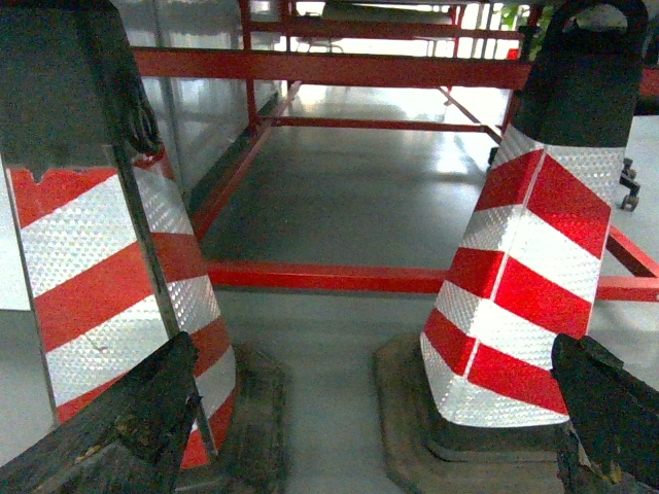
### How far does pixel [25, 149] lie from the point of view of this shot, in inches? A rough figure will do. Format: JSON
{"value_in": 14}

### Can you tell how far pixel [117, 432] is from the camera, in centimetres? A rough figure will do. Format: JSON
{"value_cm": 7}

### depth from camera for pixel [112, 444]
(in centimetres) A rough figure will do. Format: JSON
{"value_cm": 7}

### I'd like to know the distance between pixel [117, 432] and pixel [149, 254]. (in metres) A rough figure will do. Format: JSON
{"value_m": 0.38}

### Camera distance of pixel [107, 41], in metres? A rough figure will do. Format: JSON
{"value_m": 0.36}

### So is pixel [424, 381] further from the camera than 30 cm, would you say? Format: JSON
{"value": true}

